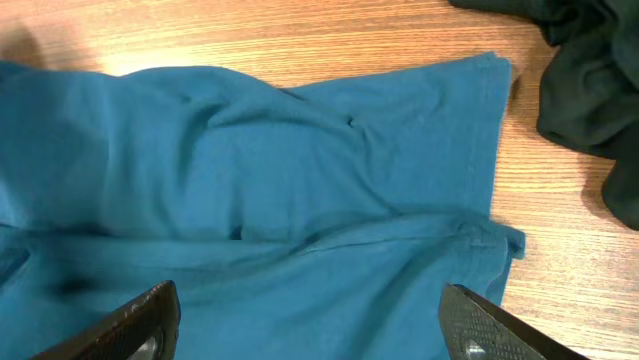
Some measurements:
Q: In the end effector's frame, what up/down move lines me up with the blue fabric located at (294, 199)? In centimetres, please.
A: 6.8 cm down
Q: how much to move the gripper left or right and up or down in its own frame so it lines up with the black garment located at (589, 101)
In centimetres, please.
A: 19.7 cm right and 2.6 cm up
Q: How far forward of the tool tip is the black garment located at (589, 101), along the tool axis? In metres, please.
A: 0.165 m
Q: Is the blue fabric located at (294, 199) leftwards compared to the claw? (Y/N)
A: Y
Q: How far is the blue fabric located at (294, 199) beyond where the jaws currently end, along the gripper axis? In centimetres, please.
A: 18.8 cm
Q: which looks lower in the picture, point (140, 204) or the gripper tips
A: the gripper tips
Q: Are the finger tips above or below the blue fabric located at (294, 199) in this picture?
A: below
